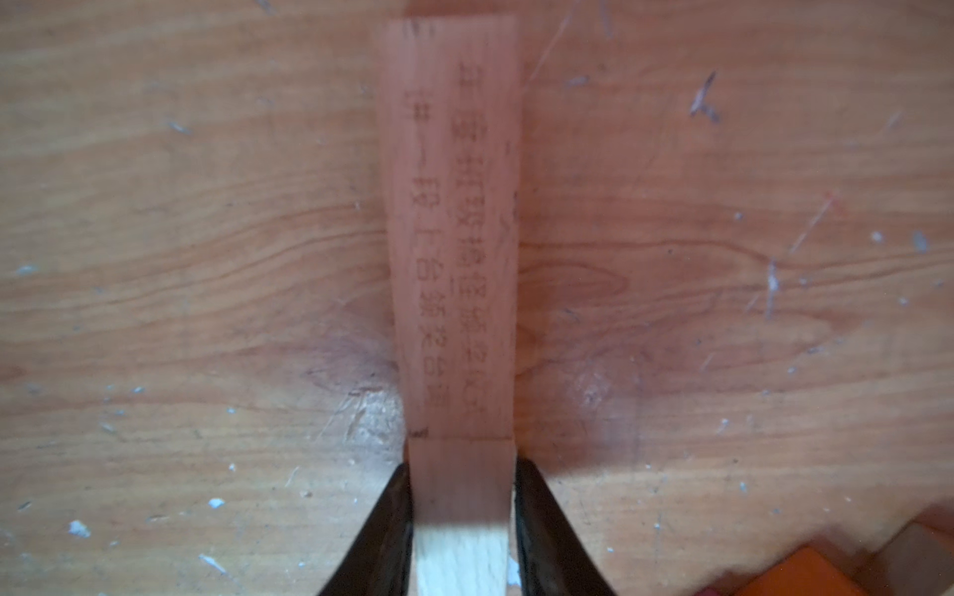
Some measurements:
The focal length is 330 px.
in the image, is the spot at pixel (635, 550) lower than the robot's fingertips Yes.
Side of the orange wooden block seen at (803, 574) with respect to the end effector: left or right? Right, no doubt.
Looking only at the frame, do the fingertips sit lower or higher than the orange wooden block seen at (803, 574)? In the frame, the fingertips appear higher than the orange wooden block seen at (803, 574).
